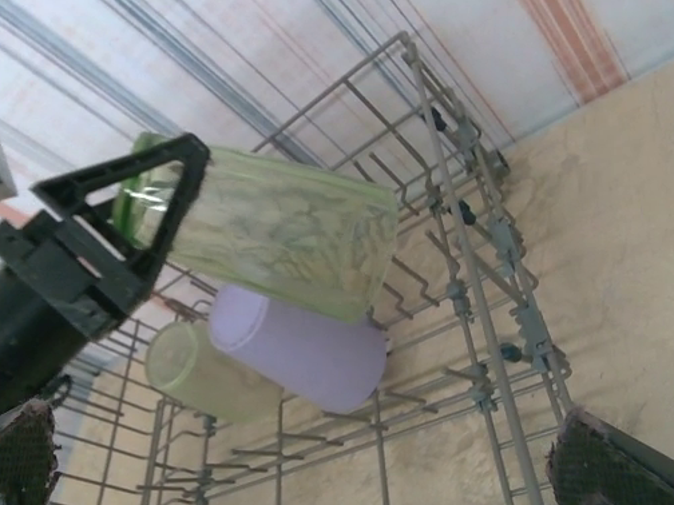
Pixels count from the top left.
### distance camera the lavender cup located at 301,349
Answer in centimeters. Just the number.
36.6

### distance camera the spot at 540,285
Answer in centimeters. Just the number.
41.9

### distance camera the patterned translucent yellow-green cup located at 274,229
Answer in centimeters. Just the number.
26.7

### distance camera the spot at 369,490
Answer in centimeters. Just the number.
42.4

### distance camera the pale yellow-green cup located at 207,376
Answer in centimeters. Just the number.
41.9

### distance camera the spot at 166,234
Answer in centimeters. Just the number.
23.2

